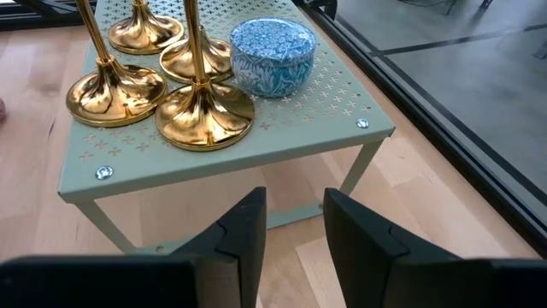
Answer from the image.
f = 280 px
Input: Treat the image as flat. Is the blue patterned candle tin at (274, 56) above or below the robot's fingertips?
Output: In the image, the blue patterned candle tin at (274, 56) is above the robot's fingertips.
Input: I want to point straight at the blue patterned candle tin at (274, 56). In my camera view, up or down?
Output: Up.
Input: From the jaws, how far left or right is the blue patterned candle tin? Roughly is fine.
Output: Left 1 centimeter.
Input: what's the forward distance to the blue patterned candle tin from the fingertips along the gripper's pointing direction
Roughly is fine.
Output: 10 centimeters.
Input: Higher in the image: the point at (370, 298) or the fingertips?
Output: The fingertips are higher in the image.
